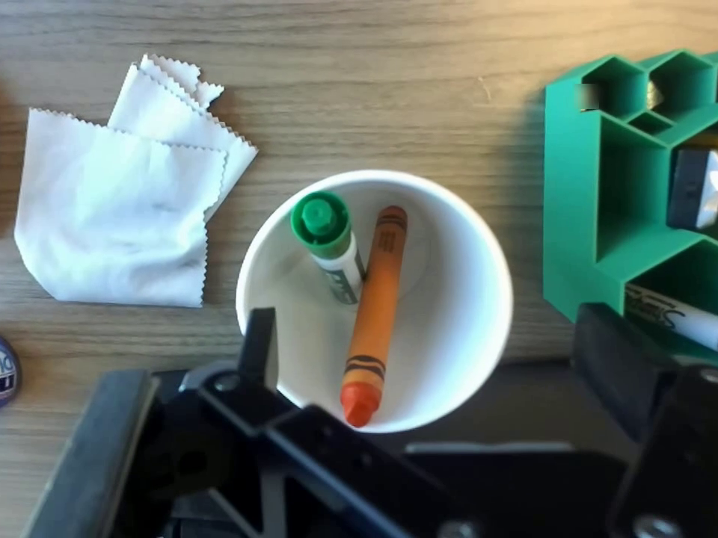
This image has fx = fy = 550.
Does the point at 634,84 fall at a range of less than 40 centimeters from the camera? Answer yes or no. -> yes
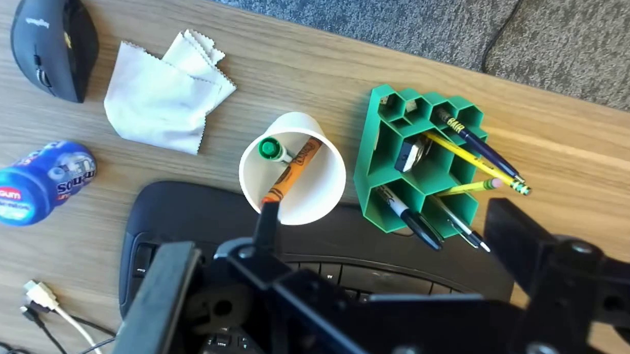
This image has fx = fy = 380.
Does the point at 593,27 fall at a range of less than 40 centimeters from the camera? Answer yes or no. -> no
